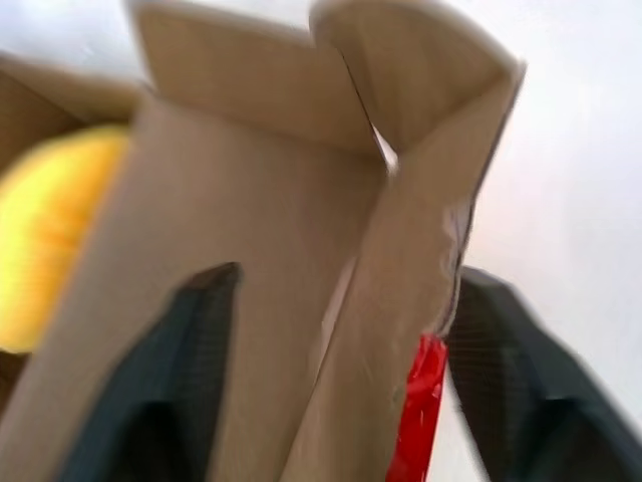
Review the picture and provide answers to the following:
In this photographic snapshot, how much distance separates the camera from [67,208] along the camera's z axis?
153 millimetres

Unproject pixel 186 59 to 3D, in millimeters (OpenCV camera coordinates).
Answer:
(-44, -62, 137)

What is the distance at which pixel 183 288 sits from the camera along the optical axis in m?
0.08

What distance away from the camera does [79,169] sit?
0.16 meters

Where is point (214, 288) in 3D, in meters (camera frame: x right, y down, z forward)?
(-0.021, 0.010, 0.082)

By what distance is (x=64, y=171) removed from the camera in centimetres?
15.5

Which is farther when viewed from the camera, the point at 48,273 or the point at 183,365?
the point at 48,273

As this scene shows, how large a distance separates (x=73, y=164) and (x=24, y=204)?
0.02 meters

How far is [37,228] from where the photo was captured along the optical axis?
0.15 m

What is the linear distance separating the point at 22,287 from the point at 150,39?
100 mm

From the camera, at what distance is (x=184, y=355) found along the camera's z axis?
0.06 metres

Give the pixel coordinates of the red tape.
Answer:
(412, 412)

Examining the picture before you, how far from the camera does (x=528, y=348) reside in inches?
2.58

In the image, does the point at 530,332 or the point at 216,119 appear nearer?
the point at 530,332

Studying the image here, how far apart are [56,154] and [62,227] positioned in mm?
32

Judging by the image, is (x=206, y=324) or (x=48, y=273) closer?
(x=206, y=324)

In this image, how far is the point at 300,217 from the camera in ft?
0.50
